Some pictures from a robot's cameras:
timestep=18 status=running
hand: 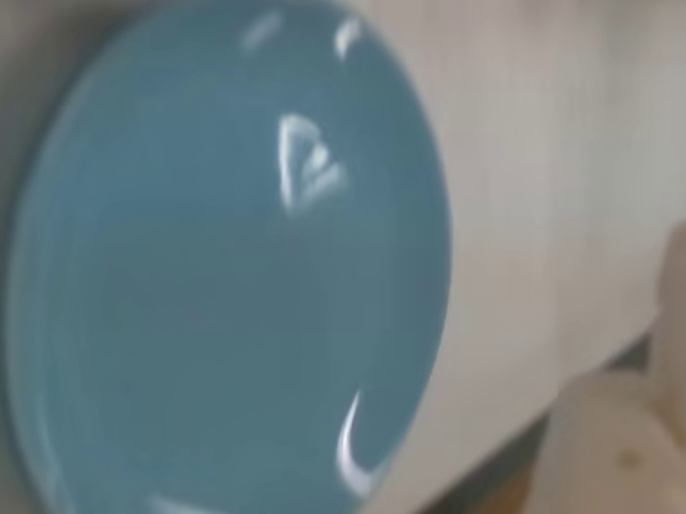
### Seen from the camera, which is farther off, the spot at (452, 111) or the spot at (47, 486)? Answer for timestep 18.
the spot at (452, 111)

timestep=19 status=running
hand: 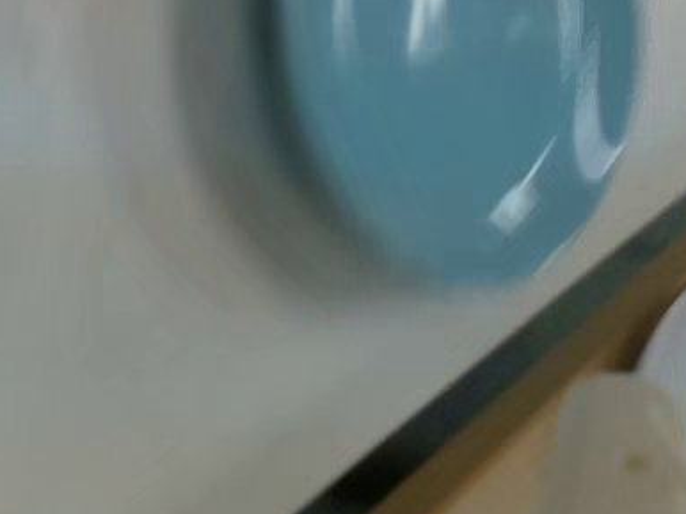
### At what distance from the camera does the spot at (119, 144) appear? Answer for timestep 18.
284 millimetres

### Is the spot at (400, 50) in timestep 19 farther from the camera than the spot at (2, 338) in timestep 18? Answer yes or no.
yes

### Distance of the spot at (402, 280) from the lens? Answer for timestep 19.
360 millimetres

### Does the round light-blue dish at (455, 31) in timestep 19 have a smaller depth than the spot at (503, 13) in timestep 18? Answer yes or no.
yes

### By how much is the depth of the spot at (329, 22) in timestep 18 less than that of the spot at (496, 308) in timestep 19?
81 millimetres

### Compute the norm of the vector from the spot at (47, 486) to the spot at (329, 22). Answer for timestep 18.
140 millimetres

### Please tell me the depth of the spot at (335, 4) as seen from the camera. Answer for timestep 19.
310 millimetres

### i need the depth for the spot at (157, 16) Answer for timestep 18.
278 millimetres

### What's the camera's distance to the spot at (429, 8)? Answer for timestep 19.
333 millimetres

